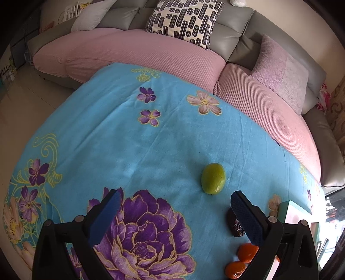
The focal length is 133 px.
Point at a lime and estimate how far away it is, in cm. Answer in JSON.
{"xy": [213, 181], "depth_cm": 18.7}
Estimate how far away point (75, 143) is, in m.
0.175
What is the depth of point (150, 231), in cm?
15.4
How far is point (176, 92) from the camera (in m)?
0.285
